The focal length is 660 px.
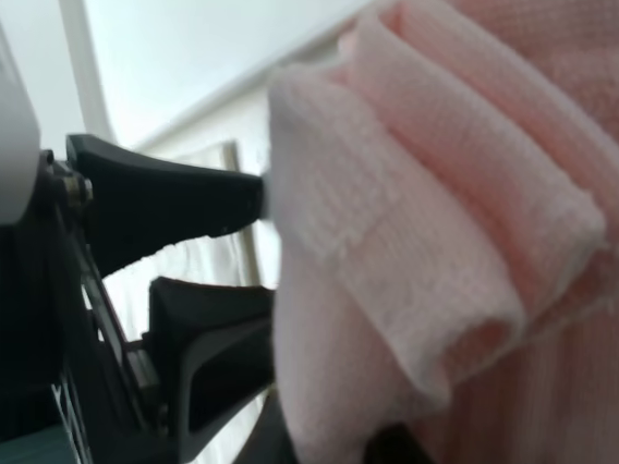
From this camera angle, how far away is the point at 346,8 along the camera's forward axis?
0.686ft

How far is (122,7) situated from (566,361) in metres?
0.311

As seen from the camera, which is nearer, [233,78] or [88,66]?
[233,78]

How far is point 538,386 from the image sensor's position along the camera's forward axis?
0.124 m

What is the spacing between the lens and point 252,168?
0.898 feet

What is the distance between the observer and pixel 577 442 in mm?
126

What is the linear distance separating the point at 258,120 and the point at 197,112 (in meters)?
0.055

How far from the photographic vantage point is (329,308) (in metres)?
0.092

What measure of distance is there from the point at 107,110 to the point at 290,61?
20.9cm

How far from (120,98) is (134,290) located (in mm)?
118

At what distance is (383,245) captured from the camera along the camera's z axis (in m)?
0.090

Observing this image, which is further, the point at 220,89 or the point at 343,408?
the point at 220,89

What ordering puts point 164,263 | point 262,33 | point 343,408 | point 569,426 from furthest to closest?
point 164,263, point 262,33, point 569,426, point 343,408

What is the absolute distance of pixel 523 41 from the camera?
0.101m

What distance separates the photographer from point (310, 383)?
92 millimetres

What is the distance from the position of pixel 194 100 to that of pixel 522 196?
0.230 m

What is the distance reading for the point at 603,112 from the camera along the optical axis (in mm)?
103

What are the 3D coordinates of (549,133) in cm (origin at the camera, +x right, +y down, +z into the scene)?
(3.6, -1.5, 10.0)

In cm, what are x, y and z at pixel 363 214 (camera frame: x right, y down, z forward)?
(0.7, -0.2, 9.0)

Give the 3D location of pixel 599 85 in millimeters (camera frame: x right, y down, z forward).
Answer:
(44, -22, 102)

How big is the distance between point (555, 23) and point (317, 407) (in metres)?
0.066

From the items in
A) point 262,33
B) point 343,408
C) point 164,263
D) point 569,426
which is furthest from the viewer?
point 164,263
